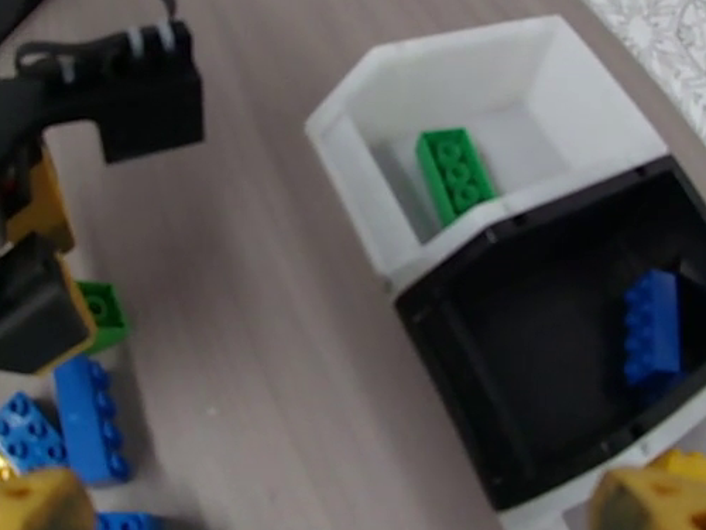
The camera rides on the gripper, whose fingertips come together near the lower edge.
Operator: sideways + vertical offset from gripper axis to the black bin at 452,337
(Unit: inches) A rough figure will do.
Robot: Right 2 inches, then down 4 inches
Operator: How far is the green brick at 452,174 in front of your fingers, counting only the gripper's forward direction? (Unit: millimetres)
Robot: 272 millimetres
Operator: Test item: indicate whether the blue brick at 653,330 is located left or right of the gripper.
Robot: Right
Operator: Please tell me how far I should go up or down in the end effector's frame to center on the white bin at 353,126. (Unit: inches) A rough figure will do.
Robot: Down 1 inch
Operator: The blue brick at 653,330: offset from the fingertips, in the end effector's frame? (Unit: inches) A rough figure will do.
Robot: Right 7 inches, then down 4 inches, then forward 7 inches
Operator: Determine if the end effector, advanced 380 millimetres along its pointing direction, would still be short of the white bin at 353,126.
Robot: No
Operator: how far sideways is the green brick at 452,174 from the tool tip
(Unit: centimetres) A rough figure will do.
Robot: Right 6 centimetres
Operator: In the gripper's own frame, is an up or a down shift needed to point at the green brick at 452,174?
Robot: Down
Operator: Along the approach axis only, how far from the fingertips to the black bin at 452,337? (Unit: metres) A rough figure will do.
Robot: 0.16 metres
